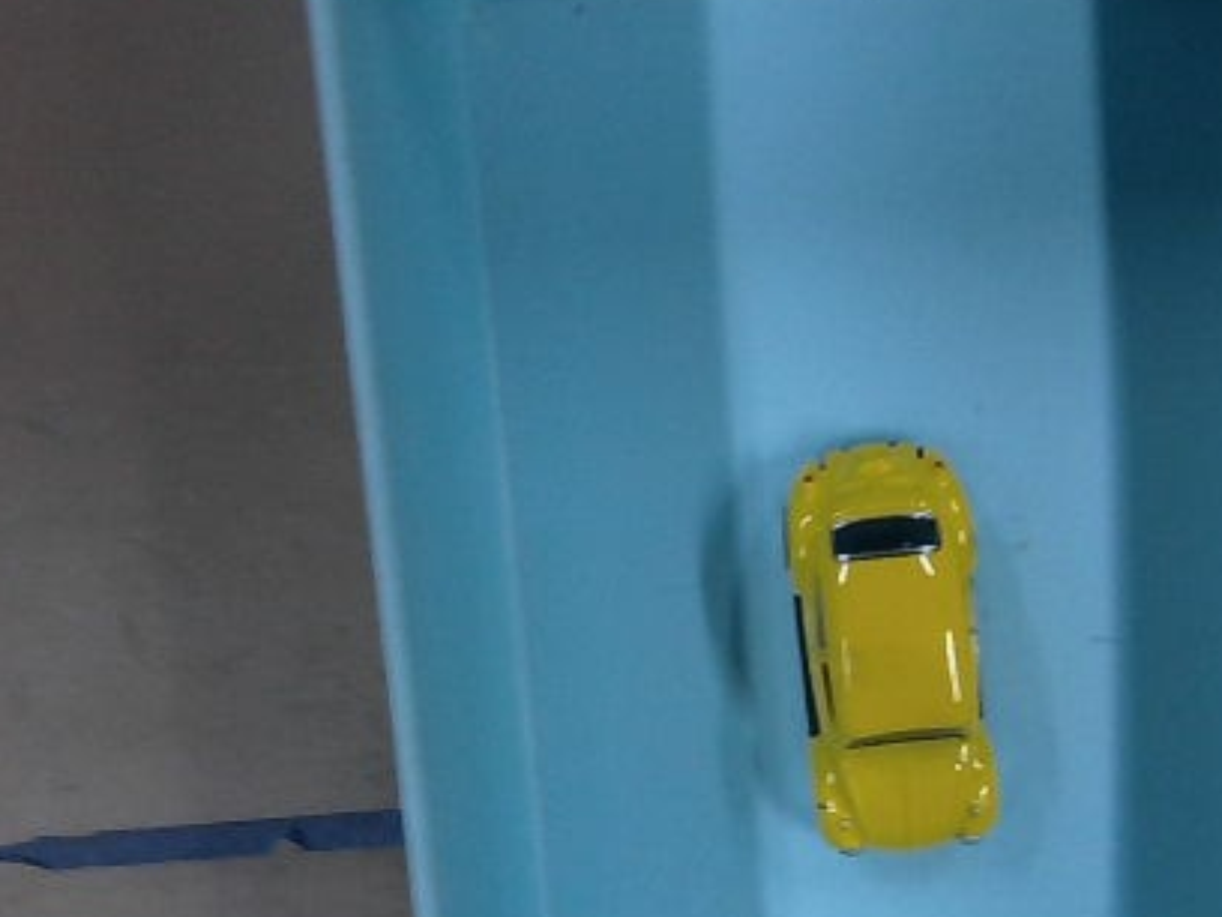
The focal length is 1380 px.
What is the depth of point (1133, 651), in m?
0.371
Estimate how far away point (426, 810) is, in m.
0.277
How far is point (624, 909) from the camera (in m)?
0.380
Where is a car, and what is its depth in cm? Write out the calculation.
Position in the image: (882, 552)
Opposite edges: (868, 443), (914, 845)
Apparent size = sqrt((914 - 868)^2 + (845 - 443)^2) = 405 px
Actual size ≈ 10.3 cm
Depth = focal length * actual size / apparent size = 1380 * 10.3 / 405 = 35.1 cm
